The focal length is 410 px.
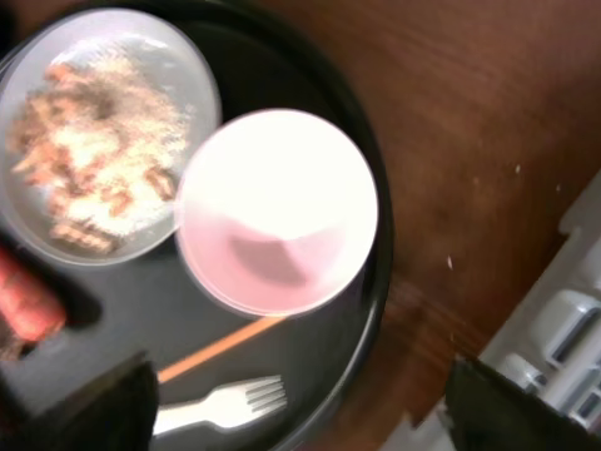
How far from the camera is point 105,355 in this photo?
0.302m

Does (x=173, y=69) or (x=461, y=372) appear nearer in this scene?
(x=461, y=372)

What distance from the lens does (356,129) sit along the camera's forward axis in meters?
0.266

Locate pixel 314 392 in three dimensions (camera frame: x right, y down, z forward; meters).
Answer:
(0.009, 0.109, 0.264)

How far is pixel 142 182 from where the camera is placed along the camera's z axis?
0.970 feet

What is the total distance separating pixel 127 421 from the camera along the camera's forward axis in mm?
79

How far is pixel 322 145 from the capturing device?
0.783 feet

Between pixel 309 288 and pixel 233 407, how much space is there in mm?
100

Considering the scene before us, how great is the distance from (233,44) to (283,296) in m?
0.188

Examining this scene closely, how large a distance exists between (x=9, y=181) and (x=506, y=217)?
0.362 m

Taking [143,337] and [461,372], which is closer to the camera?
[461,372]

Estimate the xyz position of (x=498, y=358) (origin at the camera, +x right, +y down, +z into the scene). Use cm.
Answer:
(10.5, 7.0, 21.3)

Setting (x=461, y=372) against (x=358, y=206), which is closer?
(x=461, y=372)

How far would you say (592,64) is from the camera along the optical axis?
0.835 ft

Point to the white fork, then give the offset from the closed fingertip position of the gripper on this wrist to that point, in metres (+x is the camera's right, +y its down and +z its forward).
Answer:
(218, 405), offset (-0.055, 0.086, 0.177)

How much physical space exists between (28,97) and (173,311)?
205 millimetres

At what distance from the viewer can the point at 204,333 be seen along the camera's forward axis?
0.288 meters

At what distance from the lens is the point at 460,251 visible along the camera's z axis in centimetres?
26.1
